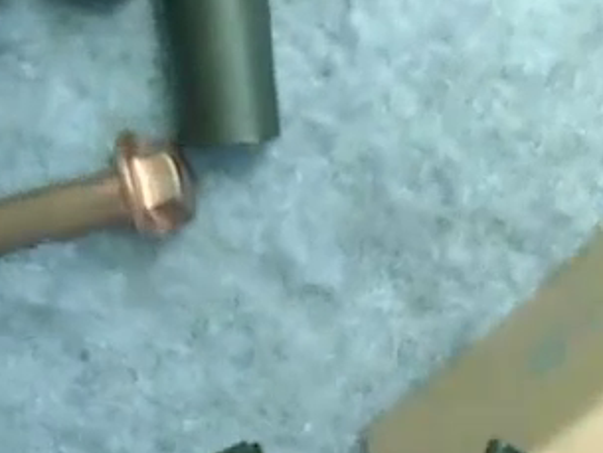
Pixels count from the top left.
What's the z-distance of the point at column 165, row 412 from the camera? (in metres) No need to be exact. Number only. 0.17
need distance the point at column 161, row 351 to the point at column 380, row 416
(in metres) No need to be exact. Number only. 0.04
How far from the camera would you say the point at column 133, row 16 is? (in metres) No need to be exact. Number only. 0.16
quick q: the point at column 155, row 216 under 0.08 meters from the cam? Return a boolean. false
Tell me the distance from the viewpoint to the point at column 161, row 351. (in metres) No need to be exact. Number only. 0.17
